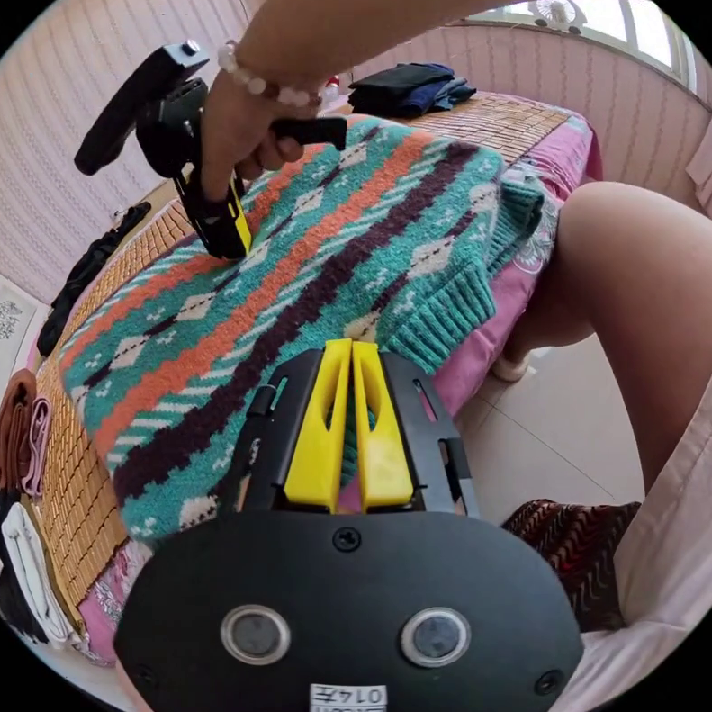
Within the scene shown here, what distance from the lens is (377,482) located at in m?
0.07

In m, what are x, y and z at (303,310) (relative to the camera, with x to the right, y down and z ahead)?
(-0.034, -0.029, 0.163)

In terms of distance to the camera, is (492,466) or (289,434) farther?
(492,466)

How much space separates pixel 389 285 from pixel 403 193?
95mm

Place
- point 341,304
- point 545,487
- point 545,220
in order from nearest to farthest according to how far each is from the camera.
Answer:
point 341,304
point 545,220
point 545,487

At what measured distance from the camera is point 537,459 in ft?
1.58

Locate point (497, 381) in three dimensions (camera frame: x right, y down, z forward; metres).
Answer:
(0.356, 0.067, 0.582)

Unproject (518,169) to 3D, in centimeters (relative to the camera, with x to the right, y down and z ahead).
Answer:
(21.1, -23.6, 22.9)

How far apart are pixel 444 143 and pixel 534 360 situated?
593mm

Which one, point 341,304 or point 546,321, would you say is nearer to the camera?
point 341,304

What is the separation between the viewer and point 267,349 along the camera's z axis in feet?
0.52

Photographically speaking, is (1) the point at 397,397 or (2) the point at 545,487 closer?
(1) the point at 397,397

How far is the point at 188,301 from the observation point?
0.19 m

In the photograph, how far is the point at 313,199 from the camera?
199mm

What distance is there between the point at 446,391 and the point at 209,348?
173mm

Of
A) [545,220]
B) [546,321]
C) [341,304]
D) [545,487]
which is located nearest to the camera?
[341,304]

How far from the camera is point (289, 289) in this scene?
0.564ft

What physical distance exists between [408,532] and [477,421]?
591 millimetres

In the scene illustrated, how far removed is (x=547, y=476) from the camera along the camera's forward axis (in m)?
0.46

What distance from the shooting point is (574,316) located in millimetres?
234

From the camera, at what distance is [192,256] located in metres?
0.20

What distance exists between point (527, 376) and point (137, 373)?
739mm

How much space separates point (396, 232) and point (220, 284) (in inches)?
5.84
